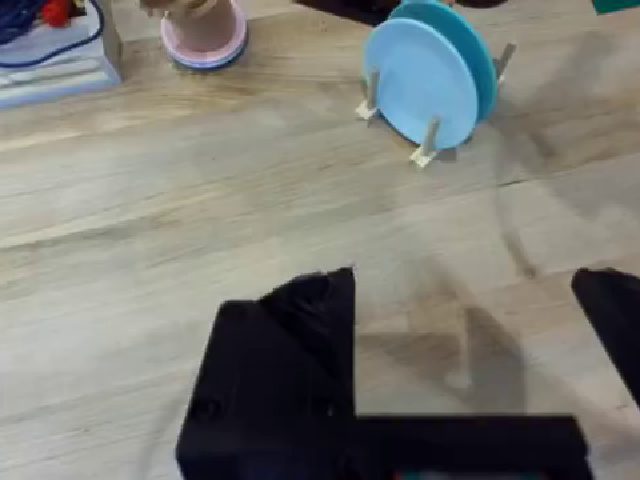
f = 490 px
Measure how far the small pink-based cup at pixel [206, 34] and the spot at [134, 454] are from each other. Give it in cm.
35.6
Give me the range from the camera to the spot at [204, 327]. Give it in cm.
40.9
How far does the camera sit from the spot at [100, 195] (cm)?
44.4
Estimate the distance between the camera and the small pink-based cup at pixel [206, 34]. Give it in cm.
44.4
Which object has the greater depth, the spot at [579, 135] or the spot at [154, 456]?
spot at [579, 135]
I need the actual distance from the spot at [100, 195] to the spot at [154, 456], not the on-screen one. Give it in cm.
22.5
